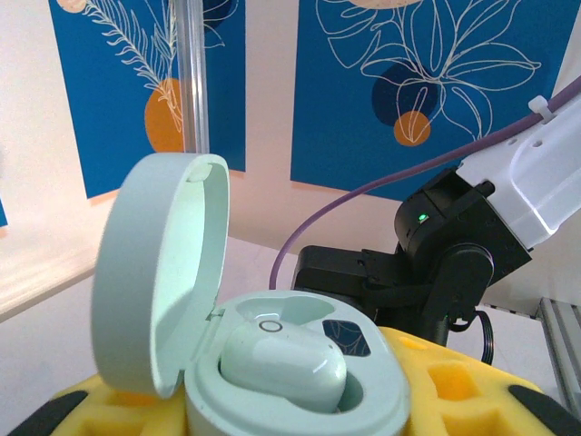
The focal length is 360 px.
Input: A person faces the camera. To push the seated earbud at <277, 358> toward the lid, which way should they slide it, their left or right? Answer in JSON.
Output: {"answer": "right"}
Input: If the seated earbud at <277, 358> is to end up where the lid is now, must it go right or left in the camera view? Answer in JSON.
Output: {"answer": "left"}
